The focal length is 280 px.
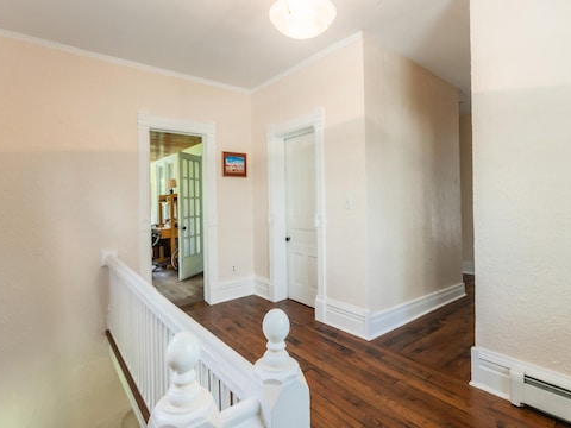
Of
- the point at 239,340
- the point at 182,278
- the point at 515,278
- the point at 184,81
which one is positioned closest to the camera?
the point at 515,278

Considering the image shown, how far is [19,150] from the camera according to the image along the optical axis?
2052mm

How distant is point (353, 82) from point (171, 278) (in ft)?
12.8

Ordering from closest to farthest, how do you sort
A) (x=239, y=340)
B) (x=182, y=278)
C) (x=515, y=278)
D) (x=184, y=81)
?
1. (x=515, y=278)
2. (x=239, y=340)
3. (x=184, y=81)
4. (x=182, y=278)

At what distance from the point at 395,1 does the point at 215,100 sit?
1994mm

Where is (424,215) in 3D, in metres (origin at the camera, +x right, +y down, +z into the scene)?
(1.43, 0.02, 3.18)

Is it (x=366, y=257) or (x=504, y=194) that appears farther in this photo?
(x=366, y=257)

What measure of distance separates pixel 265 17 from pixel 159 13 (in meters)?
0.80

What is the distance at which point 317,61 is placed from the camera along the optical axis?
9.34ft

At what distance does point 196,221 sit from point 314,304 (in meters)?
2.35

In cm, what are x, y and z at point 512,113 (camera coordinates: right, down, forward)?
(131, -59, 184)

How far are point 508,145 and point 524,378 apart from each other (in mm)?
1342

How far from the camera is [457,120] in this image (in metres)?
3.75

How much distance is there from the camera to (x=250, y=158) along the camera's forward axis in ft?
11.9

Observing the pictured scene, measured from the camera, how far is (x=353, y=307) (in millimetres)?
2622

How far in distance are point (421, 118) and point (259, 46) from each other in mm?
1840

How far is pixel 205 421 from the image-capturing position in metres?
0.53

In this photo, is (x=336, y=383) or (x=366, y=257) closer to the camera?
(x=336, y=383)

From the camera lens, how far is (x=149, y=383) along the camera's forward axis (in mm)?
1509

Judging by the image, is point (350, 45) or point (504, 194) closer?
point (504, 194)

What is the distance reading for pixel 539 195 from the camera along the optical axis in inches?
69.5

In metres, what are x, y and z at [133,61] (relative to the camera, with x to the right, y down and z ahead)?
(-1.53, -1.53, 2.62)

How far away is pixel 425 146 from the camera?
3.21 meters
